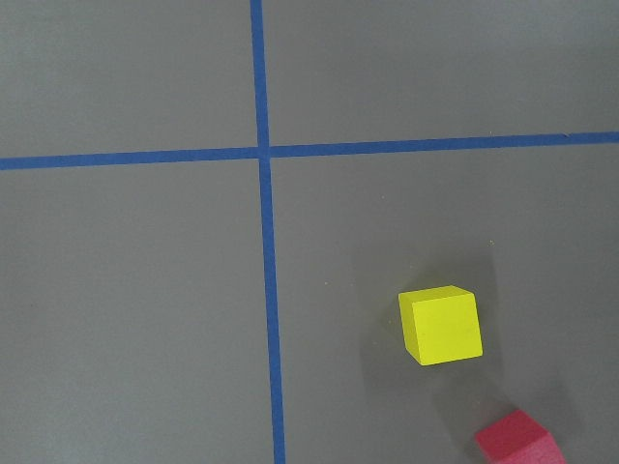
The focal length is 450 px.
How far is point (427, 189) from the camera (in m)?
0.396
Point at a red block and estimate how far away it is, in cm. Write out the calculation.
Location: (516, 440)
Edges: (476, 436), (552, 436)
Size in the image = 552 - 476 = 76 px
True size ≈ 6.3 cm
Distance = focal length * true size / size in the image = 450 * 6.3 / 76 = 37.3 cm
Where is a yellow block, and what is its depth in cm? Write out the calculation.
Location: (440, 326)
Edges: (402, 330), (478, 320)
Size in the image = sqrt((478 - 402)^2 + (330 - 320)^2) = 77 px
True size ≈ 6.4 cm
Distance = focal length * true size / size in the image = 450 * 6.4 / 77 = 37.4 cm
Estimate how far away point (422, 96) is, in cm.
39.5
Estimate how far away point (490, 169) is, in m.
0.397
